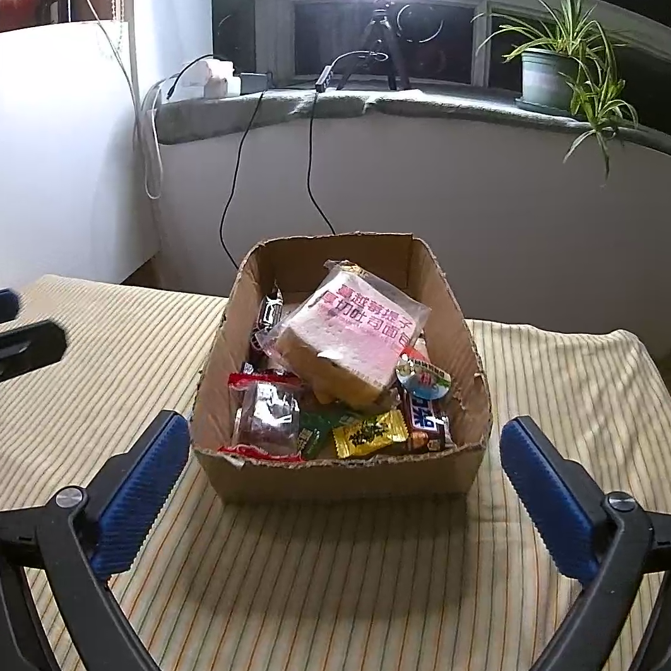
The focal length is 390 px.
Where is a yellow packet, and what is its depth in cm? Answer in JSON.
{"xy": [369, 434], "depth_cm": 24.0}
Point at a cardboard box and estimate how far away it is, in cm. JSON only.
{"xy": [404, 261], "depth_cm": 40.3}
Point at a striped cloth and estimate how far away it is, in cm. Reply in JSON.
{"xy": [365, 614], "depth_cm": 16.1}
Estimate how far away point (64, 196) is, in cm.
51.9
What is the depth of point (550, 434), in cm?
25.8
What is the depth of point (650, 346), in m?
0.640
